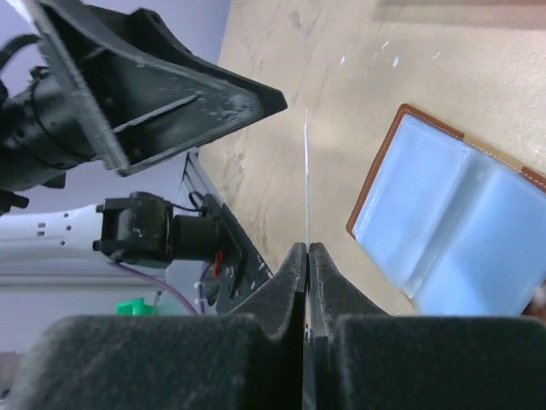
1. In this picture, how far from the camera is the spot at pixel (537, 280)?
5.4 inches
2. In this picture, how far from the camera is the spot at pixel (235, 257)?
18.7 inches
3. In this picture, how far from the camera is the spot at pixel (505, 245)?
6.2 inches
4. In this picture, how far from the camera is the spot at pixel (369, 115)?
11.0 inches
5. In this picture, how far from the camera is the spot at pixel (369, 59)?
11.3 inches
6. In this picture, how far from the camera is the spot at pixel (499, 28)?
7.4 inches
